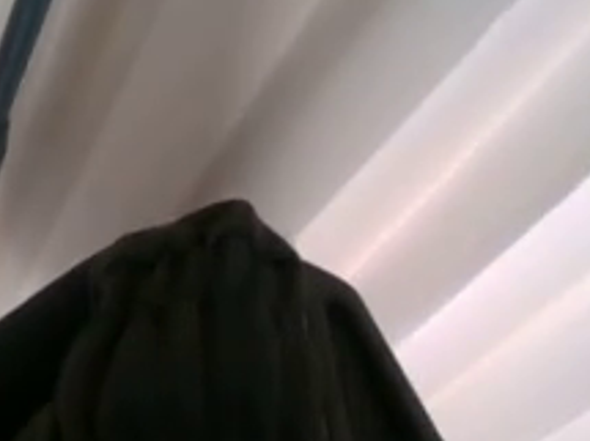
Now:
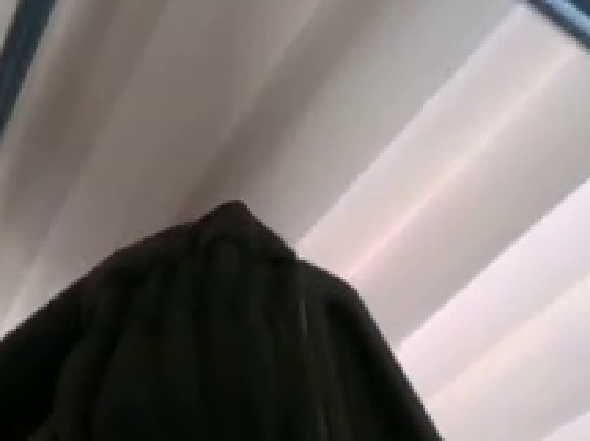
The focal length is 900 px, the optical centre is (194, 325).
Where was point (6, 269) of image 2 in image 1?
[30, 223]
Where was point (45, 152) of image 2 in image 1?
[74, 91]
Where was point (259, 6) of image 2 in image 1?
out of view
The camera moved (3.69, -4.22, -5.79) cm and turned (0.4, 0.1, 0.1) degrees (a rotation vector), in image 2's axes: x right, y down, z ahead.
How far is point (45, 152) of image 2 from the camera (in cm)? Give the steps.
Same point in image 1: (74, 91)
Lens distortion: small
With the camera's turn undone = (74, 91) rotated by (-0.4, -0.1, -0.1) degrees = (72, 98)
Disparity in y = 98 - 152 = -54 px
Pixels from centre = 98 - 325 = -227 px
Depth = (focal length * move down - pixels from centre * move ahead) / disparity = (900 * (-4.22) - (-227) * (-5.79)) / (-54) = (-3798 - 1314.33) / (-54) = -5112.33 / (-54) = 94.7 cm
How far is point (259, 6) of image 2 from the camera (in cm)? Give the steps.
Same point in image 1: out of view, so can't triangulate
Estimated depth ≈ 74.5 cm
